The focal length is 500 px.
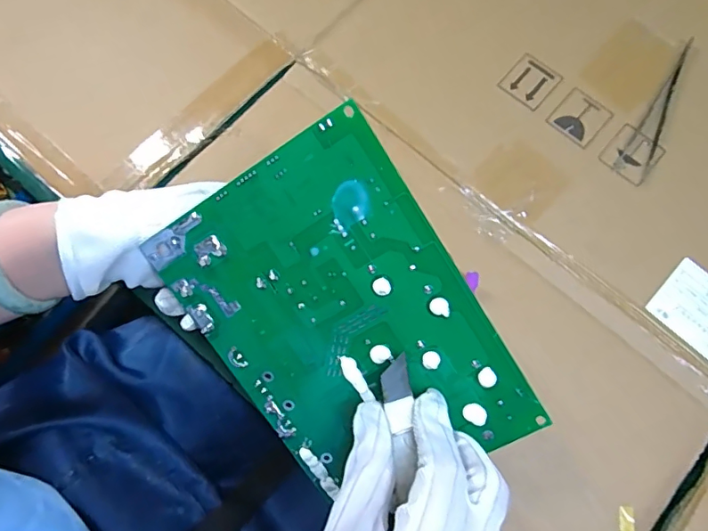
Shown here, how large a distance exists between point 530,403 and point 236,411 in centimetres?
23.6

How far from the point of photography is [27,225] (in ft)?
0.941

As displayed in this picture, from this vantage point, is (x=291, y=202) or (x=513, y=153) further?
(x=513, y=153)

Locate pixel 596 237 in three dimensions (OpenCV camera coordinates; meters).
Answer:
(0.173, -0.020, 0.359)

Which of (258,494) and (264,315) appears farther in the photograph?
(258,494)

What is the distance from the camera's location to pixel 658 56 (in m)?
0.392

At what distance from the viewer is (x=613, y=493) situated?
31.3 centimetres

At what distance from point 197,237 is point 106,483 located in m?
0.216

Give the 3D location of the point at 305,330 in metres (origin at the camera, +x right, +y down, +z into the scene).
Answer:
(-0.027, 0.035, 0.271)

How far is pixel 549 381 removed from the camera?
33.6cm

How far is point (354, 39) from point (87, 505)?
392mm

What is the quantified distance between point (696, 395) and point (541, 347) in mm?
103

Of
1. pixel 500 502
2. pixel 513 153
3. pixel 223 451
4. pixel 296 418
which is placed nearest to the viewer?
pixel 500 502

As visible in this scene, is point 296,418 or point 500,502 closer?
point 500,502

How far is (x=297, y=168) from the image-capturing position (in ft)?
0.813

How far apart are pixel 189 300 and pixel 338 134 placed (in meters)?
0.121

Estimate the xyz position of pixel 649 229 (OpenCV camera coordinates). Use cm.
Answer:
(21.2, -2.6, 36.0)

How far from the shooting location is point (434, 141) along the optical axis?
1.243 ft

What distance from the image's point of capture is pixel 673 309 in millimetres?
344

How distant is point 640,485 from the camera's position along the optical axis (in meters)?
0.315

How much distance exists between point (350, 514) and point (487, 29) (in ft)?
1.196

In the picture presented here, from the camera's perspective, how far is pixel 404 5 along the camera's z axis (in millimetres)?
408

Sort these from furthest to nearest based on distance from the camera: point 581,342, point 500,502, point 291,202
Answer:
point 581,342 > point 291,202 > point 500,502
